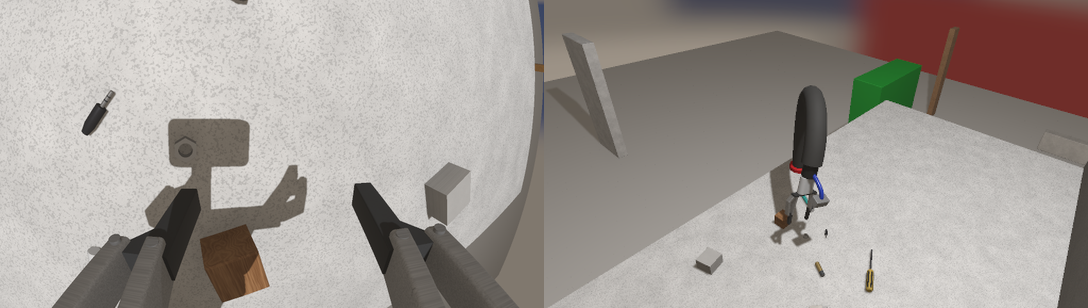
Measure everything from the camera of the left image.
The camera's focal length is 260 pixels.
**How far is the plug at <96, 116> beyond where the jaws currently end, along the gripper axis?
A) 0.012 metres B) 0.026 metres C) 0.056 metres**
C) 0.056 metres

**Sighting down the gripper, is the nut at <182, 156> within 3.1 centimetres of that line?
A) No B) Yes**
A) No

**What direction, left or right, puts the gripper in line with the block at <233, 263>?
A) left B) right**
A) left

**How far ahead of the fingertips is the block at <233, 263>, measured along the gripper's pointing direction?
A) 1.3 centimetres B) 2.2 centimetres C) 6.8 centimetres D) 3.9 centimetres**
D) 3.9 centimetres

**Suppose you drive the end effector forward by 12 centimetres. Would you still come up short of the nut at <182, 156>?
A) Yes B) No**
B) No

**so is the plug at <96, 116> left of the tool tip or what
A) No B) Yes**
B) Yes

